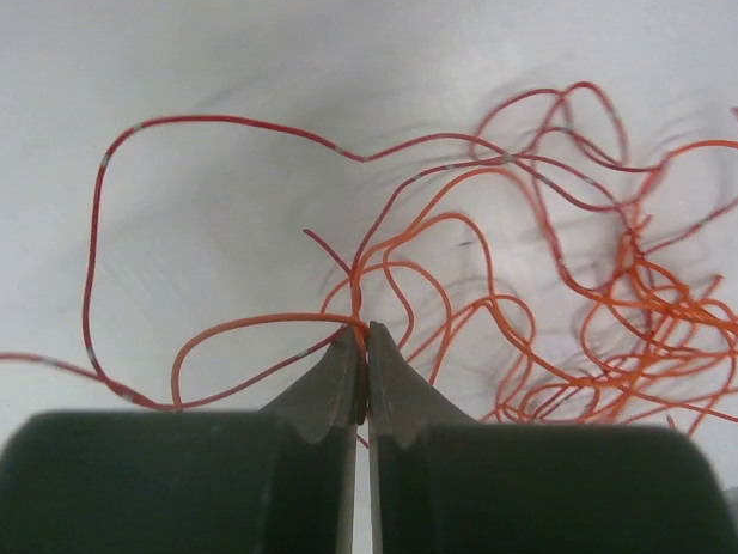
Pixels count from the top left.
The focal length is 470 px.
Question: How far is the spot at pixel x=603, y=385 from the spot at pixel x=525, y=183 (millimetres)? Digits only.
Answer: 104

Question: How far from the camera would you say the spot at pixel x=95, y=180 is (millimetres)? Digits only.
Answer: 194

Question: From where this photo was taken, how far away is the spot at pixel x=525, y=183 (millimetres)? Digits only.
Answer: 183

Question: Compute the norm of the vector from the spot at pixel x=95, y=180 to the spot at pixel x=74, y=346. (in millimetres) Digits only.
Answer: 84

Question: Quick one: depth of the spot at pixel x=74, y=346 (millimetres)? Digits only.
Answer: 221

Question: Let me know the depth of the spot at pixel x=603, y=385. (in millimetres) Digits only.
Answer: 215

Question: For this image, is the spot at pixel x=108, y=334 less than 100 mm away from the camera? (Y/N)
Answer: N.

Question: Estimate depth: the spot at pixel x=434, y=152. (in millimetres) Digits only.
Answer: 182

